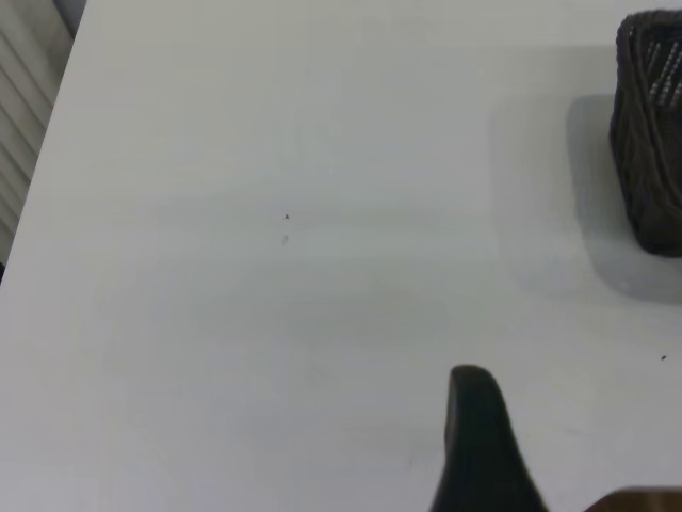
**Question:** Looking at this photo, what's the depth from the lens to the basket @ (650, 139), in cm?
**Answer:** 44.8

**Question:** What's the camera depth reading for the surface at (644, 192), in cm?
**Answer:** 46.8

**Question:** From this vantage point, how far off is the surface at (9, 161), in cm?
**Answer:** 82.4

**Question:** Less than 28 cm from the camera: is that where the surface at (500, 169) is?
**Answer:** No.

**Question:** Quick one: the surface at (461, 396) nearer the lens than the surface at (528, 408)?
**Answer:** Yes.

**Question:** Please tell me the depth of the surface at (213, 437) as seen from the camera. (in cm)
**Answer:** 44.7

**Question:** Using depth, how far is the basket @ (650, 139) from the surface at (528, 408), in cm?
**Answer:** 20.2

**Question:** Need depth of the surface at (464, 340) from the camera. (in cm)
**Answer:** 47.8

